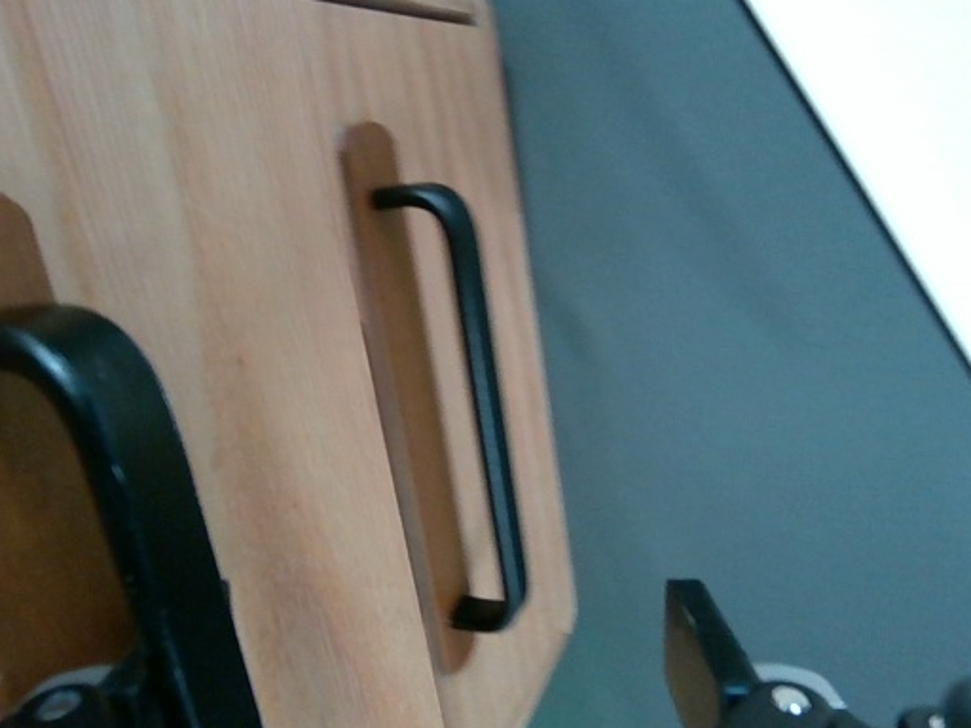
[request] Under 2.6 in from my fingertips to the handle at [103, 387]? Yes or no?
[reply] No.
